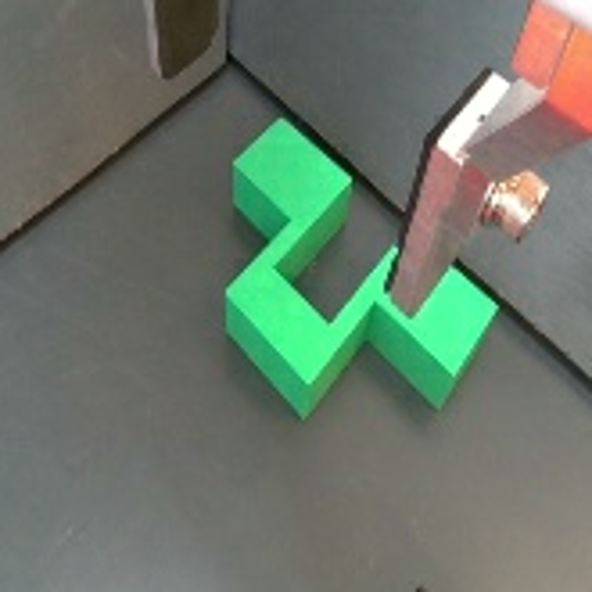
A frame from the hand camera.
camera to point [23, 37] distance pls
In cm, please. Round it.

About 33 cm.

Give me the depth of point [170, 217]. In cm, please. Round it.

About 36 cm.

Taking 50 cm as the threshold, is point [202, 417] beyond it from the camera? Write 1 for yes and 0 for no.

0

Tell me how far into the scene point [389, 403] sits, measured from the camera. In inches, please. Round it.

About 13 in.

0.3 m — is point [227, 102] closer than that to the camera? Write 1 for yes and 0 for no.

0

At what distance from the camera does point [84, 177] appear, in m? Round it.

About 0.37 m.

